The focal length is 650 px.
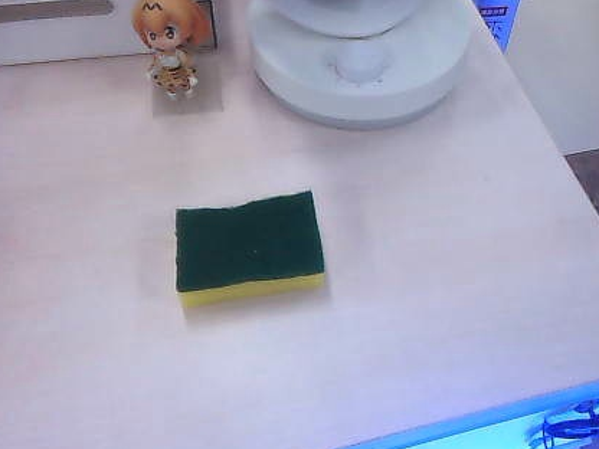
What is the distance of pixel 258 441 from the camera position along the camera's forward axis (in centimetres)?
42.6

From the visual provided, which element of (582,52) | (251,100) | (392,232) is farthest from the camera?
(582,52)

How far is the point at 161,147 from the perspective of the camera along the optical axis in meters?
0.574

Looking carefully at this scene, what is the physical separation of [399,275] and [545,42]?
1543mm

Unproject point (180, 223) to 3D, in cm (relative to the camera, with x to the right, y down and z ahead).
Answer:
(-8.6, -0.1, 48.9)

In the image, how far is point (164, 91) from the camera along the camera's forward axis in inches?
24.19

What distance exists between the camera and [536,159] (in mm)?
553

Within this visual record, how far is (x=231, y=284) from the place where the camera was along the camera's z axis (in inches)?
18.11

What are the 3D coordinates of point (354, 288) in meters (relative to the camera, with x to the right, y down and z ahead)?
(0.041, 0.048, 0.486)

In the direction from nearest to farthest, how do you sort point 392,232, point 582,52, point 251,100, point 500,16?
point 392,232, point 251,100, point 500,16, point 582,52

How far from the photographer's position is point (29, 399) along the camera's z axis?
1.479 ft

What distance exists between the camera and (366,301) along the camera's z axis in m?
0.480

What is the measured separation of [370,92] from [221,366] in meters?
0.248

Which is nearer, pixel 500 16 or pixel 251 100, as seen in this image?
pixel 251 100

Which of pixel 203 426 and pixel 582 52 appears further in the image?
pixel 582 52

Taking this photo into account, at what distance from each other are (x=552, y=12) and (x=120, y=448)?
1842 millimetres

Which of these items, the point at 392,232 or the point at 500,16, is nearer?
the point at 392,232

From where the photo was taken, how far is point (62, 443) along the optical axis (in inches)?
17.04

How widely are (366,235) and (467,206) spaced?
0.089 m

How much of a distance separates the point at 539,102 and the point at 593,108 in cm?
14.2

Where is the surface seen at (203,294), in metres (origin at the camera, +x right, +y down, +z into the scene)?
(-0.066, 0.048, 0.466)

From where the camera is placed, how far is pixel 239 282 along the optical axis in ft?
1.510

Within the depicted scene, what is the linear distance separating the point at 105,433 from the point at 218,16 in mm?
421
